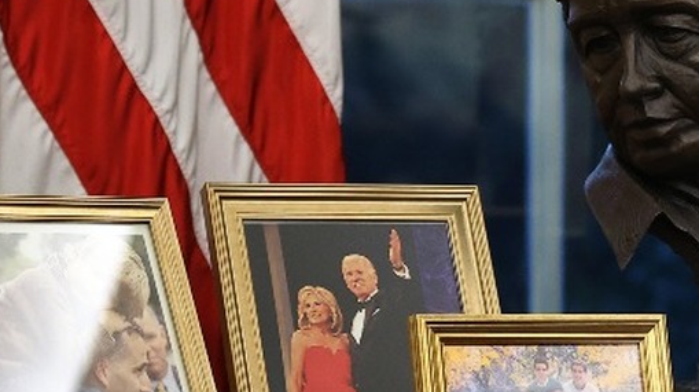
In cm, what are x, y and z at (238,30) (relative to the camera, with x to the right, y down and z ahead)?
(-14, -21, 558)

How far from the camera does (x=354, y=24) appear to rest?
6.21 m

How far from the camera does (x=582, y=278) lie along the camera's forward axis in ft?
20.7

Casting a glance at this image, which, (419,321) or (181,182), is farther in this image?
(181,182)

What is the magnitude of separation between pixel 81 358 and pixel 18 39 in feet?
5.23

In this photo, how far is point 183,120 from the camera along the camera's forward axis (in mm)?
5511

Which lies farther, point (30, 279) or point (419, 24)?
point (419, 24)

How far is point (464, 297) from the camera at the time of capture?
4292 mm

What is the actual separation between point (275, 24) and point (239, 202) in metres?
1.42

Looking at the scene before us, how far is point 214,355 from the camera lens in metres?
5.46

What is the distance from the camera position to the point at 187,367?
392 cm

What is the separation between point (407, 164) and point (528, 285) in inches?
9.8

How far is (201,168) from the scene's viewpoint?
5542 millimetres

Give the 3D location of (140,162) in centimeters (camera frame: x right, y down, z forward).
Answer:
(-26, -4, 544)

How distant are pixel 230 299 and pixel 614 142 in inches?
21.2

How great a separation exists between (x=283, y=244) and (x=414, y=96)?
204 centimetres

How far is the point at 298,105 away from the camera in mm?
5603

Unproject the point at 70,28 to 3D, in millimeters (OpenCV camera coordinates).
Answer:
(-346, -208, 5422)

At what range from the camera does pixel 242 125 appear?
557 centimetres

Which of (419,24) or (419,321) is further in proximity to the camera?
(419,24)

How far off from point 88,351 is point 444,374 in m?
0.32
